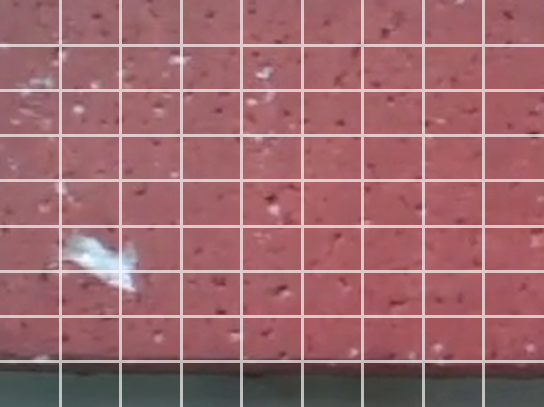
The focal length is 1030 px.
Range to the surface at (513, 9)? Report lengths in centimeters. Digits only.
18.9
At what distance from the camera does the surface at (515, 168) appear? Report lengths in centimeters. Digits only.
18.2
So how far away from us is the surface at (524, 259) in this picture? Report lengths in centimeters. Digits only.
17.8
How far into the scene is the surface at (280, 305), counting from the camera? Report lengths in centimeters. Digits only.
19.0
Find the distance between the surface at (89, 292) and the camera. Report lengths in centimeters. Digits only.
20.3
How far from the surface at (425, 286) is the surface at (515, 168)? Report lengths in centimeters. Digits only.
2.7
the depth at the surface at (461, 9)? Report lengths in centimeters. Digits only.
19.2
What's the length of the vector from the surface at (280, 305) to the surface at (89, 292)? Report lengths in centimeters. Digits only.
3.8
